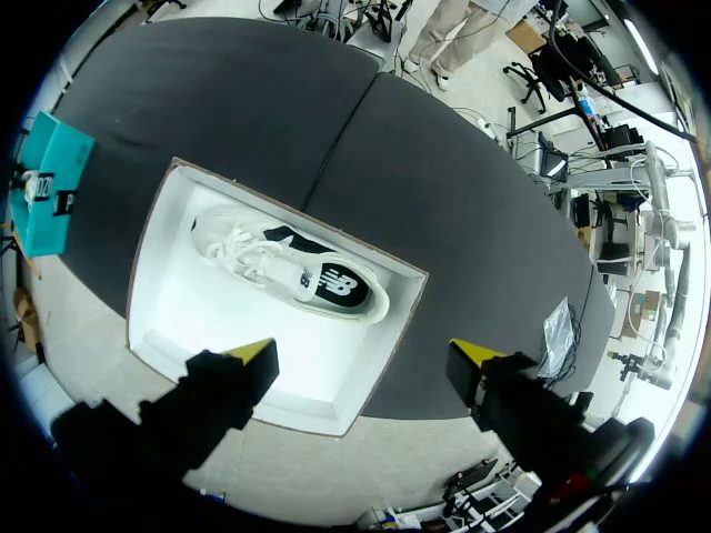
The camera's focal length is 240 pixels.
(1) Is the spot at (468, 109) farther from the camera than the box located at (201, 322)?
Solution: yes
